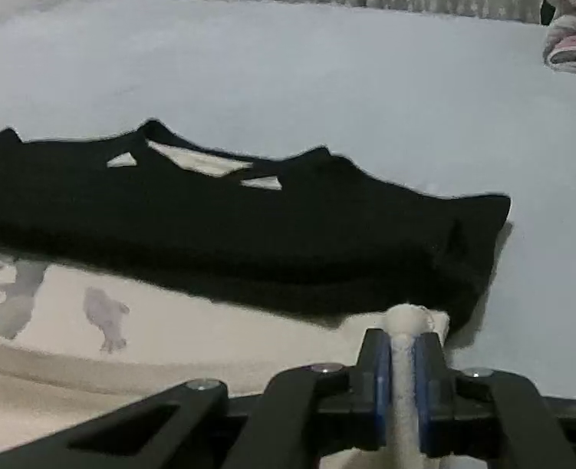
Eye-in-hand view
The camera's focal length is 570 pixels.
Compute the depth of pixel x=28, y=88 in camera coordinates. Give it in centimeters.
65.8 centimeters.
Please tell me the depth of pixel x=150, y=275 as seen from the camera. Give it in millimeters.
266 millimeters.
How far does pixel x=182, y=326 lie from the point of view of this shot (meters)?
0.238 meters.
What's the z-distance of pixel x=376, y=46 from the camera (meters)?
0.876 meters.
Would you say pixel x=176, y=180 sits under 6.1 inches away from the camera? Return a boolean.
False
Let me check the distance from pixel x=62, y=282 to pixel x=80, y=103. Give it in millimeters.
370 millimeters.
